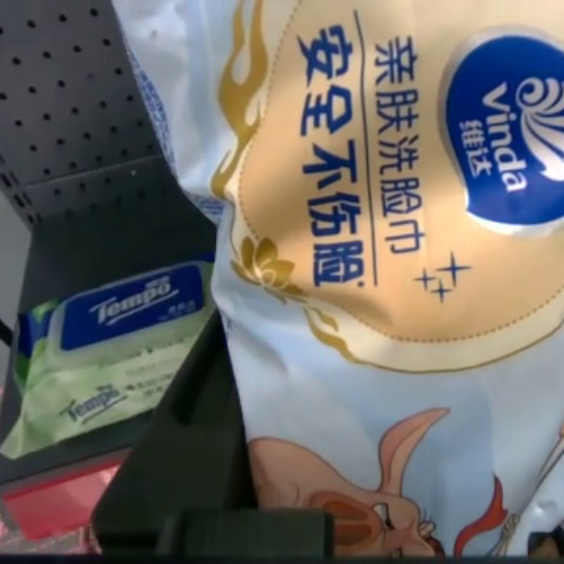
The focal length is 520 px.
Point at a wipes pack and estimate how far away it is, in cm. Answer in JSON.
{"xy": [107, 342], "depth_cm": 32.5}
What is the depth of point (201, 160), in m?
0.077
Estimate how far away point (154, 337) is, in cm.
32.6
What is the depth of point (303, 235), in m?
0.076
